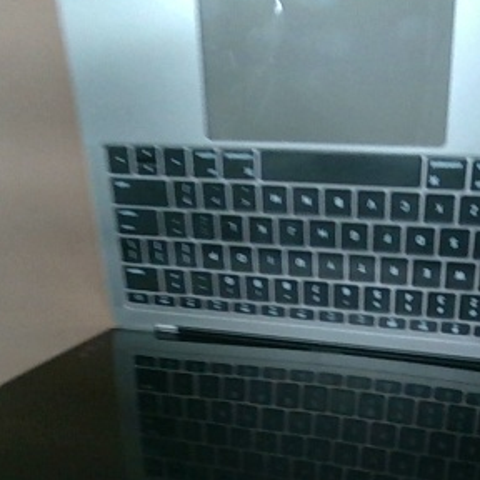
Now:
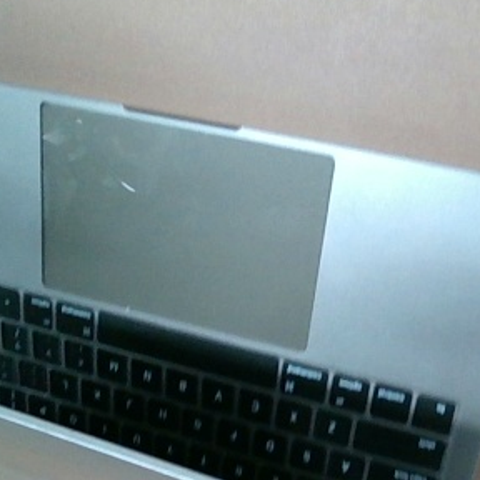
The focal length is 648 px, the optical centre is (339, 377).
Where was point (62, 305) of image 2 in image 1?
[225, 152]
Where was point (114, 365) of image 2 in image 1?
[275, 198]
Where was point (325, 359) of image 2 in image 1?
[463, 147]
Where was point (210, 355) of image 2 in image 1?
[361, 168]
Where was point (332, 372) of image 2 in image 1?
[470, 159]
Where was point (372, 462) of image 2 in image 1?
out of view
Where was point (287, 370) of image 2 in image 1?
[430, 167]
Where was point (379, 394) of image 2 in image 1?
out of view
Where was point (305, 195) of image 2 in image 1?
[434, 2]
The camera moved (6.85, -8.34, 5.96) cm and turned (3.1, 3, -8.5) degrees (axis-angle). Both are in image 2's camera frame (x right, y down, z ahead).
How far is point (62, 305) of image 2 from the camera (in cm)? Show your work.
In image 1: (225, 152)
Lens distortion: small
Corrected for the turn = (225, 152) rotated by (-3.1, -3, 8.5) degrees = (224, 172)
Shift in x = 224 - 62 = 162 px
Pixels from centre = 224 - 339 = -115 px
Depth = (focal length * move right - pixels from centre * move ahead) / shift = (648 * 6.85 - (-115) * 5.96) / 162 = (4438.8 - (-685.4)) / 162 = 5124.2 / 162 = 31.6 cm
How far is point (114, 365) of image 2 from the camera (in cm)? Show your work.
In image 1: (275, 198)
Lens distortion: small
Corrected for the turn = (275, 198) rotated by (-3.1, -3, 8.5) degrees = (266, 224)
Shift in x = 266 - 114 = 152 px
Pixels from centre = 266 - 339 = -73 px
Depth = (focal length * move right - pixels from centre * move ahead) / shift = (648 * 6.85 - (-73) * 5.96) / 152 = (4438.8 - (-435.08)) / 152 = 4873.88 / 152 = 32.1 cm
